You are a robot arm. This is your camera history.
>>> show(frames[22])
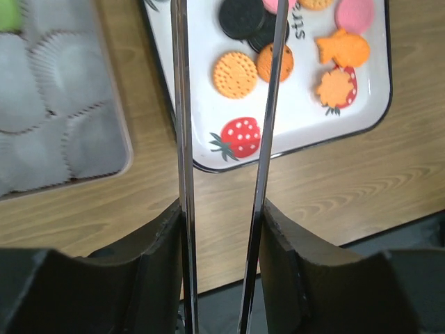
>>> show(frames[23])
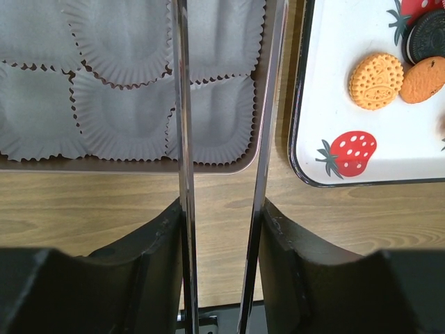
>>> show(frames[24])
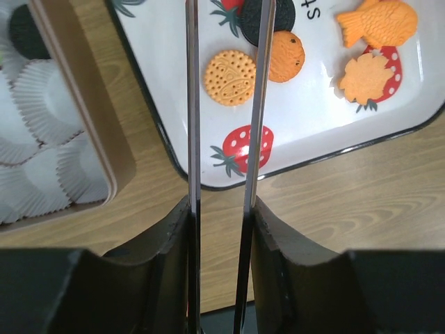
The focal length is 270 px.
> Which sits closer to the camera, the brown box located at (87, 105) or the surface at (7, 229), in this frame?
the brown box located at (87, 105)
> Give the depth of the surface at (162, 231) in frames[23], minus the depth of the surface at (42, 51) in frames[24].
-12.8 cm
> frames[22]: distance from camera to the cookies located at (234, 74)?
28.4 cm
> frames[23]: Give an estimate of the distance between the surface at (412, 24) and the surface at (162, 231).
27.1 cm
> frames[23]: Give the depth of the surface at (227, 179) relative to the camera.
25.8 cm
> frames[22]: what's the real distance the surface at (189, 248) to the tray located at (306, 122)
25.2 cm
